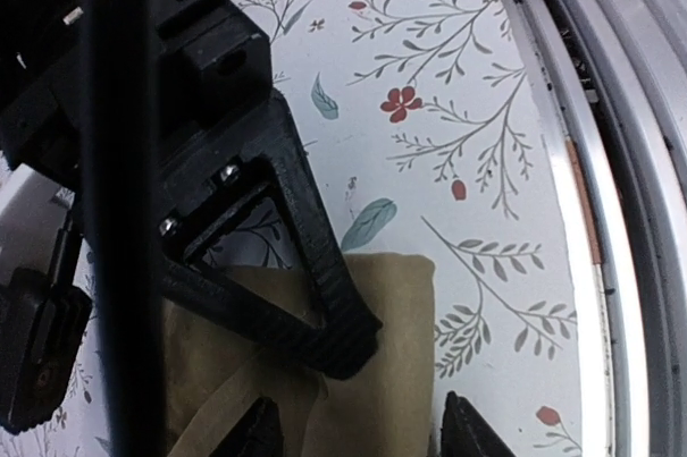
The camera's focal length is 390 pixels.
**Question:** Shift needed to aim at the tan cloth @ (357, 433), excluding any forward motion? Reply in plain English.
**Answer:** Pointing the fingers straight at the tan cloth @ (357, 433) calls for a shift of 0.1 cm to the left and 2.8 cm down.

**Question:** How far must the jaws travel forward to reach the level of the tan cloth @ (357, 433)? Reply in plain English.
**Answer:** In the gripper's forward direction, the gap from the tips to the tan cloth @ (357, 433) measures 1.1 cm.

